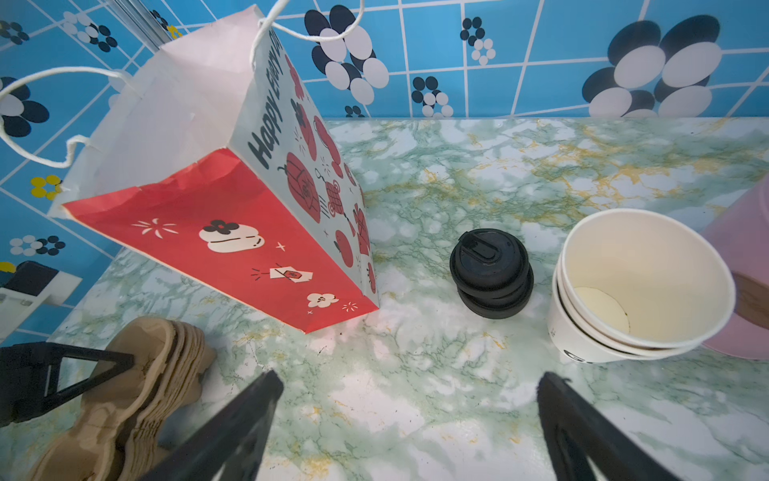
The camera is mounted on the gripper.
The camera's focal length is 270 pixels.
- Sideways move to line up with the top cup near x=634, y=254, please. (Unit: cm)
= right by 18.7
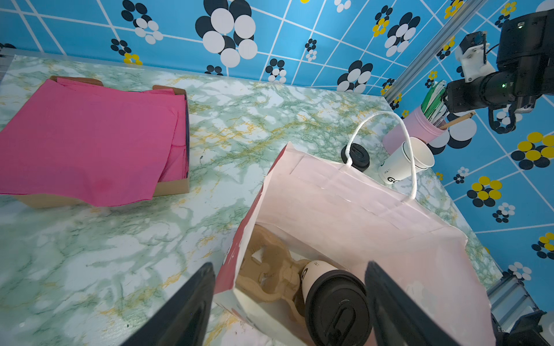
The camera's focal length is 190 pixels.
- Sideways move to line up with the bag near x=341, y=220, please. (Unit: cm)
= right by 7.3
